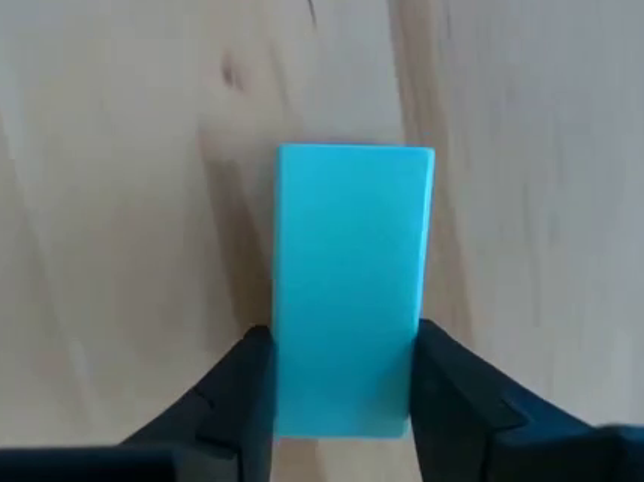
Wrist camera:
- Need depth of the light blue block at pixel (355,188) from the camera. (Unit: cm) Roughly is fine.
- 9 cm.
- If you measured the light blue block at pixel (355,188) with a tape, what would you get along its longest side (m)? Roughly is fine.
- 0.06 m.
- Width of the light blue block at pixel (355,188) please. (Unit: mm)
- 28 mm.
